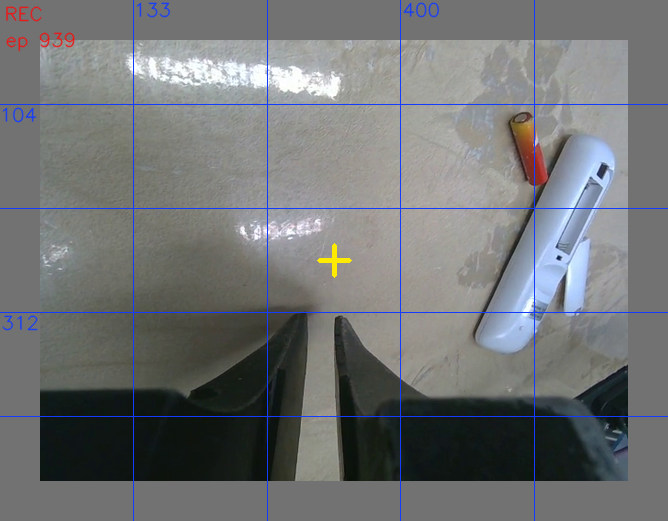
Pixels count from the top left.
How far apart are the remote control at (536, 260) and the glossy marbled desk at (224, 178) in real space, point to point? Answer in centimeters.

18.3 cm

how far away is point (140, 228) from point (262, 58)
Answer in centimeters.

6.8 cm

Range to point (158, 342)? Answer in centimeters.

12.9 cm

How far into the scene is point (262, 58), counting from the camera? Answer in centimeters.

11.6 cm

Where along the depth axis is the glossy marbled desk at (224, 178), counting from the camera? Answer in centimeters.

12.2 cm

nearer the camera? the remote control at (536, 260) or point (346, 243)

point (346, 243)

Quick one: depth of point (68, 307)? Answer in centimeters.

11.1 cm

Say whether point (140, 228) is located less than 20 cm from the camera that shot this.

yep

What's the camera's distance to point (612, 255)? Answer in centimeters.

30.5 cm

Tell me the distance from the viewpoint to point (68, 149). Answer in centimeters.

9.8 cm

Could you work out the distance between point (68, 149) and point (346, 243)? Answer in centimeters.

10.0 cm

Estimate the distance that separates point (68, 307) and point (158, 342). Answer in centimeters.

3.0 cm

